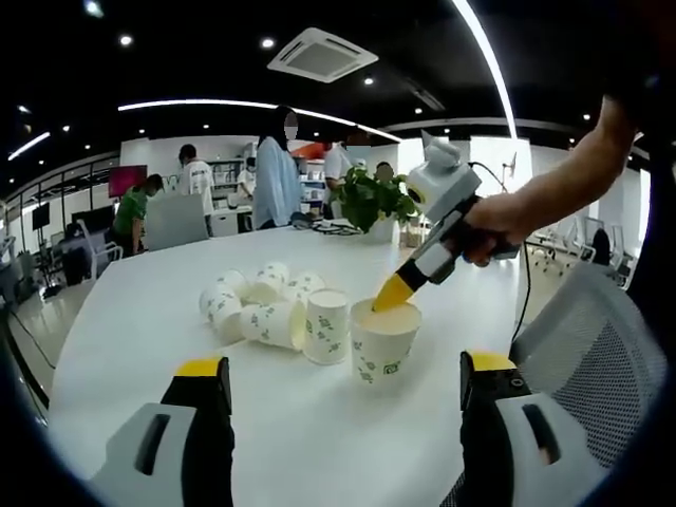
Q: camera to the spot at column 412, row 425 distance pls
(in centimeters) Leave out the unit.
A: 17.0
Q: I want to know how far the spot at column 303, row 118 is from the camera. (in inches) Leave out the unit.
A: 198.5
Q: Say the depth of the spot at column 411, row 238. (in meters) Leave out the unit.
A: 0.844
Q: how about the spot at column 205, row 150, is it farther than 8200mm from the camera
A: Nope.
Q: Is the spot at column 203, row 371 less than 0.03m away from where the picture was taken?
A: Nope.
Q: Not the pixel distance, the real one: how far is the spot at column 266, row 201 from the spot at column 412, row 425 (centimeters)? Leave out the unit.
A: 139.8
